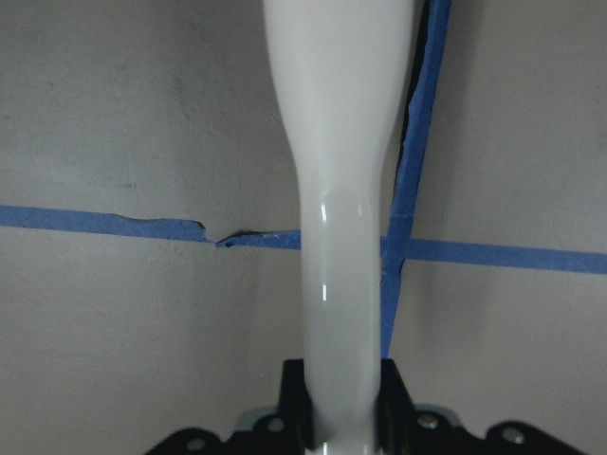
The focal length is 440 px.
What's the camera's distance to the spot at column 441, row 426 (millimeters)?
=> 111 millimeters.
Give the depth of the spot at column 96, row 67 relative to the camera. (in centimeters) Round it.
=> 17 centimeters.
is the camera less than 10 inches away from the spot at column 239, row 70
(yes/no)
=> Yes.
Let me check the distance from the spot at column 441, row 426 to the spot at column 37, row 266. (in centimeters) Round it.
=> 18 centimeters.
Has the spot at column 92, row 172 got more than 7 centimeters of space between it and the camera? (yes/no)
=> Yes.
